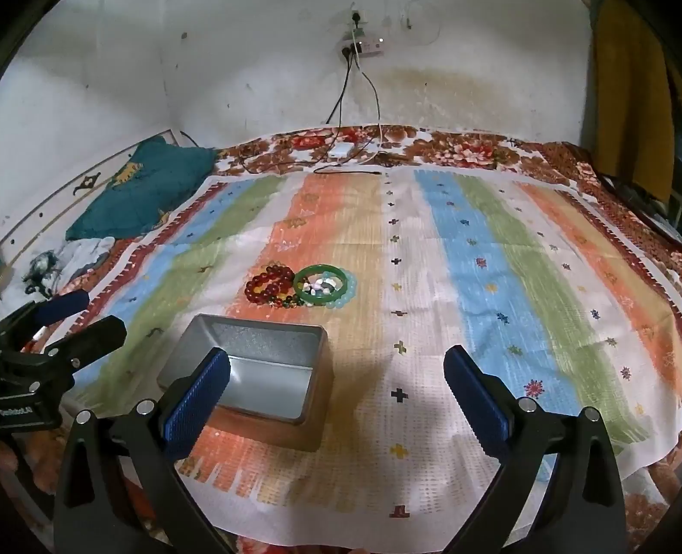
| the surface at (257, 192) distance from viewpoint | 68.9 centimetres |
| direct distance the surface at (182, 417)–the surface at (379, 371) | 21.0 centimetres |
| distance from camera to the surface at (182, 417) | 6.3 centimetres |
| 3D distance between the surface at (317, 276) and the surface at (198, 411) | 31.4 centimetres |
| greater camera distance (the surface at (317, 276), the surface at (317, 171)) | the surface at (317, 171) |
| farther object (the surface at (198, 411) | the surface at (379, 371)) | the surface at (379, 371) |
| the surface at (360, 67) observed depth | 81.7 centimetres |
